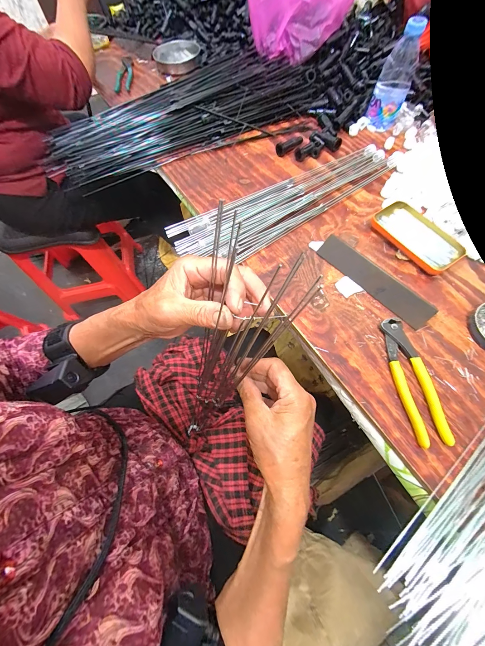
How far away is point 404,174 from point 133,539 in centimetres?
68.6

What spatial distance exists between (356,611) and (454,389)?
0.671 metres

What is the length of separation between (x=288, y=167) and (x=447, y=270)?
0.358 m

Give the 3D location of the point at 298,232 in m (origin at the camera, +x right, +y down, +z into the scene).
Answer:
(0.101, -0.163, 0.469)

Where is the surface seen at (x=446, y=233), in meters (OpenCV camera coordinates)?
(0.342, -0.150, 0.439)

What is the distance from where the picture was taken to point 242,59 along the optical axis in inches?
25.64

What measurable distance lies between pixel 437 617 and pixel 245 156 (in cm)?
74.4

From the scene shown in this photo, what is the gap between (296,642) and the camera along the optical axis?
0.545 metres

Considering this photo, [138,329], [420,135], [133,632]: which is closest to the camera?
[133,632]

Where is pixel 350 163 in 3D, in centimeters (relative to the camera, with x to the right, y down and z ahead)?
(21.5, -31.9, 52.3)

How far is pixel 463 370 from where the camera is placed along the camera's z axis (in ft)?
1.164

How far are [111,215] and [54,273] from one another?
0.744m

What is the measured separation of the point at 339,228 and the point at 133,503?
0.500 metres

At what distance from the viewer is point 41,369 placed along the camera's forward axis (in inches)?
11.60

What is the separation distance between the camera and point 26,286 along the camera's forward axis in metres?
1.353

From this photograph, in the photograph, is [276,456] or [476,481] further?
[476,481]

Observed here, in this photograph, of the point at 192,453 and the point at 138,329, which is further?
the point at 192,453

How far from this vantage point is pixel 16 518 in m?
0.159

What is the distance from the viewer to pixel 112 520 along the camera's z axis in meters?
0.228

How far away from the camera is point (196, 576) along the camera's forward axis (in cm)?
33.5

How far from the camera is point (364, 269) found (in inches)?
16.25

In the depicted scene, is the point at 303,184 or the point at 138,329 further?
the point at 303,184

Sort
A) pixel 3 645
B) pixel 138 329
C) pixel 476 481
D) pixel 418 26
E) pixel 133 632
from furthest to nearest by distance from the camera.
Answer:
pixel 418 26, pixel 476 481, pixel 138 329, pixel 133 632, pixel 3 645
